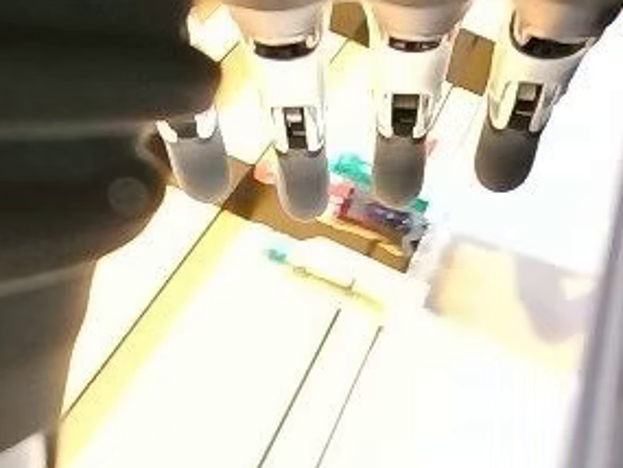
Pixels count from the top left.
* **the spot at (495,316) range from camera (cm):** 17.1
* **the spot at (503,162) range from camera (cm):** 15.5
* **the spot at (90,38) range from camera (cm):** 6.0
